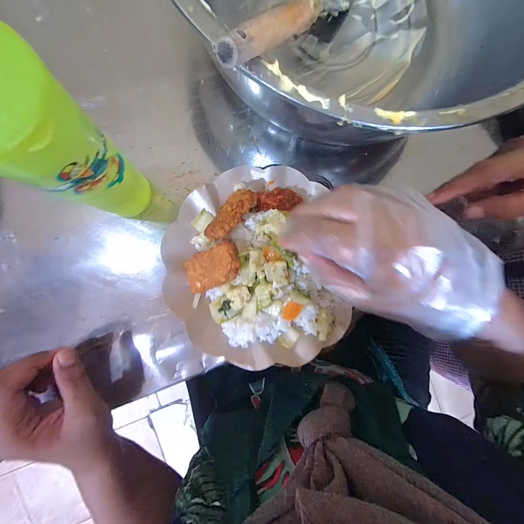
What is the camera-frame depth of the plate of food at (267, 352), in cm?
24.9
